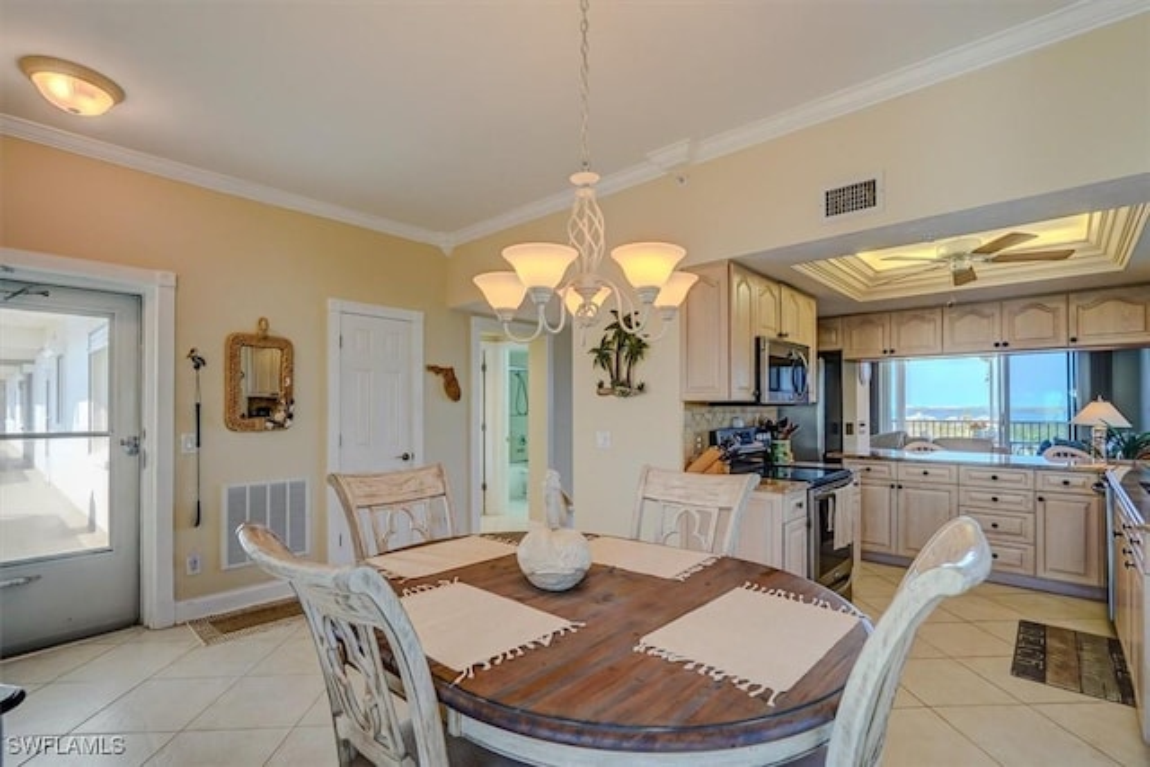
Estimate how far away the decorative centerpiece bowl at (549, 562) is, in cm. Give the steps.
Endpoints: (516, 557), (591, 557)
Real size ≈ 20.9 cm
Size in pixels = 591 - 516 = 75 px
Focal length ≈ 560 px
Distance = focal length · real size / size in pixels = 560 · 20.9 / 75 = 156.1 cm
